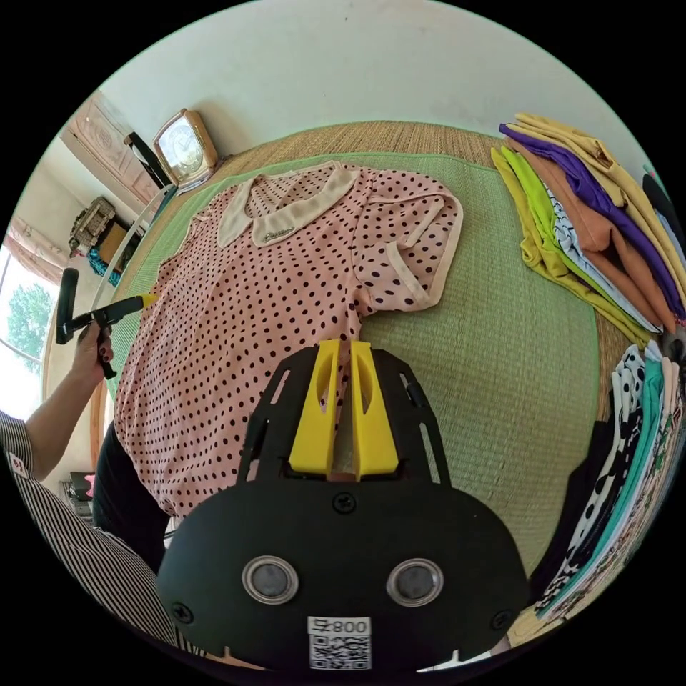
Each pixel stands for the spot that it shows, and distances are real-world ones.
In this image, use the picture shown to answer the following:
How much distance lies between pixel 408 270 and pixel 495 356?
0.348 feet

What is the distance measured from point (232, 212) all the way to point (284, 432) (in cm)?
42.5

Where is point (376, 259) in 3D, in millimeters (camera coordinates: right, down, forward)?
(28, -78, 164)

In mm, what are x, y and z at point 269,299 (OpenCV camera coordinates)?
(-86, -55, 215)

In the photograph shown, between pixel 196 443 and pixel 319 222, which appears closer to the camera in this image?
pixel 196 443

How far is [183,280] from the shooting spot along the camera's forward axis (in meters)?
0.269

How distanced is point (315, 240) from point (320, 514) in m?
0.253

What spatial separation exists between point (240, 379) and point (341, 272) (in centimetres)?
15.1

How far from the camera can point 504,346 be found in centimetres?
14.4

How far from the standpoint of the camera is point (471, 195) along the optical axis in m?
0.195

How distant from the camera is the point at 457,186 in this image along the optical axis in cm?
19.8

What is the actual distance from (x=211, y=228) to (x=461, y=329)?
469mm

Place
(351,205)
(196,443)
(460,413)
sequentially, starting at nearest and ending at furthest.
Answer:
(460,413) < (196,443) < (351,205)

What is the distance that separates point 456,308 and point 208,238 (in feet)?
1.440

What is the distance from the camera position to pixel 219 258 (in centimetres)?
27.1

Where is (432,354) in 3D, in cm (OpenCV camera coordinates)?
(7.4, 0.5, 15.8)

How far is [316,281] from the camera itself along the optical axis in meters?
0.201

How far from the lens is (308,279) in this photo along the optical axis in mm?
205

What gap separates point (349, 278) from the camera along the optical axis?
6.91 inches

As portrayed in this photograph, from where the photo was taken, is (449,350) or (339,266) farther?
(339,266)

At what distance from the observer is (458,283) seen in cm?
16.8

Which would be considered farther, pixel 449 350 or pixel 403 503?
pixel 449 350

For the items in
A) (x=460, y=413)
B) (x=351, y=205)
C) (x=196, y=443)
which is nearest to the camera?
(x=460, y=413)
